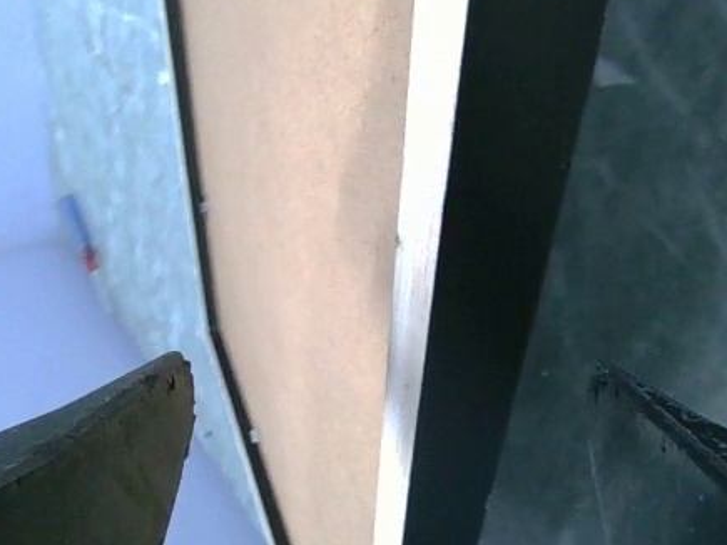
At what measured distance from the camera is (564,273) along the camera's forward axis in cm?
27.5

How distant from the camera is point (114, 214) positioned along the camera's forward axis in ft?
2.285

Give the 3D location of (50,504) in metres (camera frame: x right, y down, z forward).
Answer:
(-0.039, 0.029, 0.092)

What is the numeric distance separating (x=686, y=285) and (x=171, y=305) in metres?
0.490

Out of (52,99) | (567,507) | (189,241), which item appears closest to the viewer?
(567,507)

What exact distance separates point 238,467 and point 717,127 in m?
0.517

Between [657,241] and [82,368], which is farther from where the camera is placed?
[82,368]

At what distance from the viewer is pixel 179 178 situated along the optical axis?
1.793ft

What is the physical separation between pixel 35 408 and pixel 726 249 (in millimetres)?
664

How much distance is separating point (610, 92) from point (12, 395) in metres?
0.663

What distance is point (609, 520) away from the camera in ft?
0.410

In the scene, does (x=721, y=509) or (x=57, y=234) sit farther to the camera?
(x=57, y=234)

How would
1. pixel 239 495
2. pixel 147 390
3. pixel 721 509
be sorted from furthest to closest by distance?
pixel 239 495 > pixel 147 390 > pixel 721 509

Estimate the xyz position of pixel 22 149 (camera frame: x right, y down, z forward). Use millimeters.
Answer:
(-364, -131, 802)

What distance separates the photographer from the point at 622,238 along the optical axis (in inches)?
9.79

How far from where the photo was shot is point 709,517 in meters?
0.082

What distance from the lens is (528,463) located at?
324 mm

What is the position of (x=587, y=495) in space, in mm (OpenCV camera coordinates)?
(96, 95, 299)

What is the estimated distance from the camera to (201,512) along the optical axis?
65.6cm

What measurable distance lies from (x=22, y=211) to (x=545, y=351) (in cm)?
72.7

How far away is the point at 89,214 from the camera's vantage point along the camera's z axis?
0.762m

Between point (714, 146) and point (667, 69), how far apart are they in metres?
0.028

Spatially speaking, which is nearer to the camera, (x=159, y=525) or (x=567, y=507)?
(x=159, y=525)
